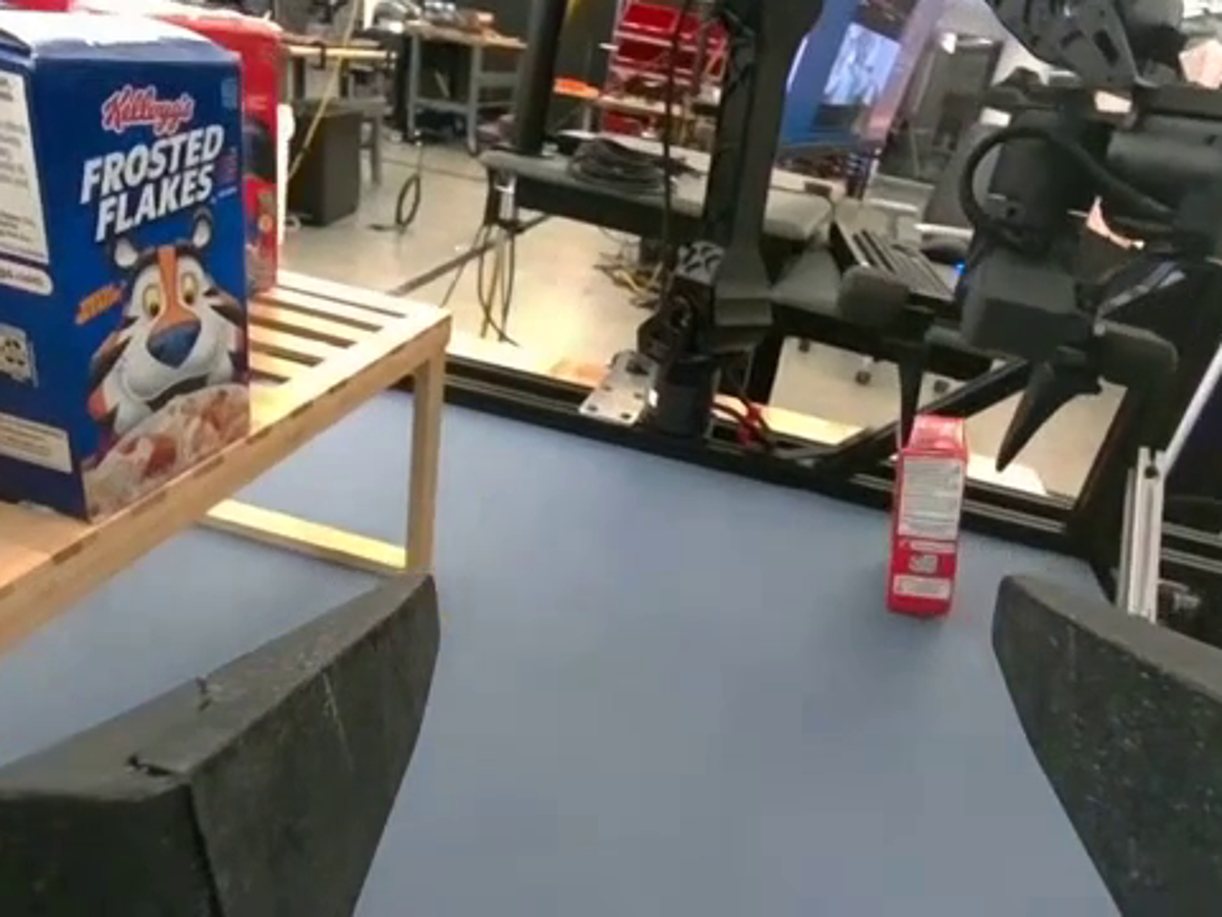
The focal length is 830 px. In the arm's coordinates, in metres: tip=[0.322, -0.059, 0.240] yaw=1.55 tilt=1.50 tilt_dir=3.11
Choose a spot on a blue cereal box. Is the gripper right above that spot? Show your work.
Blue cereal box: at (64, 110)
Spot straight below the gripper: below the picture
Gap right in the picture ≈ -0.151 m
Gap up in the picture ≈ 0.108 m
Picture right, in the arm's axes = (cos(yaw), sin(yaw)) = (cos(1.55), sin(1.55)) = (0.021, 1.000)
Picture up, in the arm's axes = (-sin(yaw), cos(yaw)) = (-1.000, 0.021)
Move = gap right × picture right + gap up × picture up = -0.151 × (0.021, 1.000) + 0.108 × (-1.000, 0.021) = (-0.111, -0.149) m
New position = tip + move = (0.322, -0.059) + (-0.111, -0.149) = (0.211, -0.208) m
Distance to move = √((-0.111)² + (-0.149)²) = 0.186 m
Lined up (within 0.02 m)? 0.186 ≥ 0.02, so no
